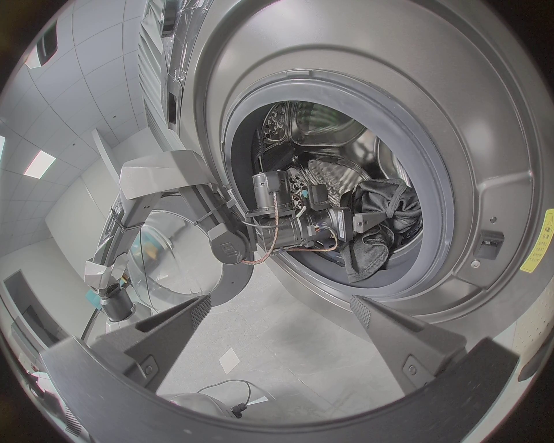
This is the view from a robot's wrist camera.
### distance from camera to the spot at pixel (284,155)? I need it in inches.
Roughly 18.3 inches from the viewpoint.

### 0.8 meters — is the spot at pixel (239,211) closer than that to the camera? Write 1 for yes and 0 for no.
1

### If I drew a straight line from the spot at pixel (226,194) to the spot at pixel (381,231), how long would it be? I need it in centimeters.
My estimate is 33.7 centimeters.

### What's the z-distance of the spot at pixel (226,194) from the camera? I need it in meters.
About 0.345 meters.

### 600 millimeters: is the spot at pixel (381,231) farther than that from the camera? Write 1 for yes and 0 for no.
0

